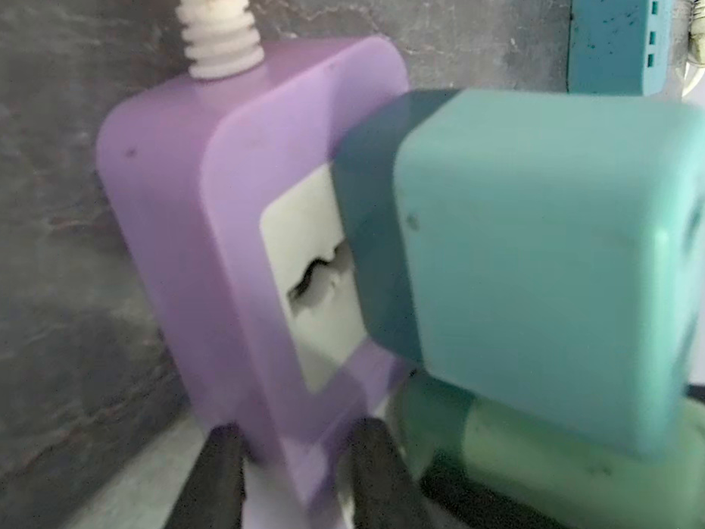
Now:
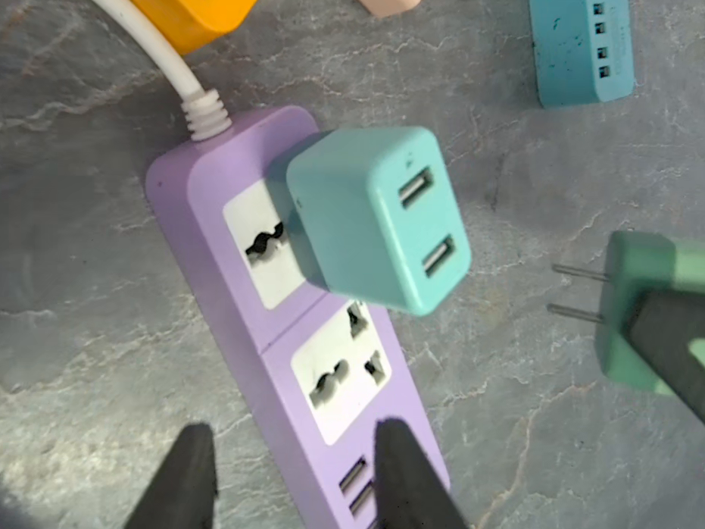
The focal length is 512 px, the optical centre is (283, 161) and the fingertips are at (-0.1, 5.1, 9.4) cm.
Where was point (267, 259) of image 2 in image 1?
[315, 303]
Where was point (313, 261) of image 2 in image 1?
[404, 314]
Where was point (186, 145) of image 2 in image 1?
[179, 86]
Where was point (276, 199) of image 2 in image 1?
[344, 201]
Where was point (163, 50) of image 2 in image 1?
out of view
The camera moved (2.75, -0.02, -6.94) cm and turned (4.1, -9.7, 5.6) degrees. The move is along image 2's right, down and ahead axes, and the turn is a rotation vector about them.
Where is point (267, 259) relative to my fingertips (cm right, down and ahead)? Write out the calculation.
In image 1: (315, 303)
Lens distortion: small
Corrected for the turn = (315, 303) rotated by (-4.1, 9.7, -5.6) degrees = (422, 340)
Disparity in x = 422 − 267 = 155 px
Pixels from centre = 422 − 283 = 139 px
Depth = (focal length × move right − pixels from centre × move ahead) ÷ disparity = (512 × 2.75 − 139 × (-6.94)) ÷ 155 = (1408 − (-964.66)) ÷ 155 = 2372.66 ÷ 155 = 15.3 cm
Right of the camera = (x − centre x) × depth ÷ focal length = (267 − 283) × 15.3 ÷ 512 = -0.5 cm
Down from the camera = (y − centre y) × depth ÷ focal length = (259 − 161) × 15.3 ÷ 512 = 2.9 cm
Offset = (right, down, depth) − fingertips = (-0.5, 2.9, 15.3) − (-0.1, 5.1, 9.4) = (-0.4, -2.2, 5.9) cm
Would closing now pinch that exact spot? no
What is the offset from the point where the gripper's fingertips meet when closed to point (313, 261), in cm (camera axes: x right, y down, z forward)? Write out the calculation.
In image 1: (404, 314)
Lens distortion: small
Corrected for the turn = (404, 314) rotated by (-4.1, 9.7, -5.6) degrees = (522, 347)
Disparity in x = 522 − 313 = 209 px
Pixels from centre = 522 − 283 = 239 px
Depth = (focal length × move right − pixels from centre × move ahead) ÷ disparity = (512 × 2.75 − 239 × (-6.94)) ÷ 209 = (1408 − (-1658.66)) ÷ 209 = 3066.66 ÷ 209 = 14.7 cm
Right of the camera ≈ 0.8 cm
Down from the camera ≈ 2.7 cm
Offset = (right, down, depth) − fingertips = (0.8, 2.7, 14.7) − (-0.1, 5.1, 9.4) = (0.9, -2.4, 5.3) cm
Would closing now pinch that exact spot? no
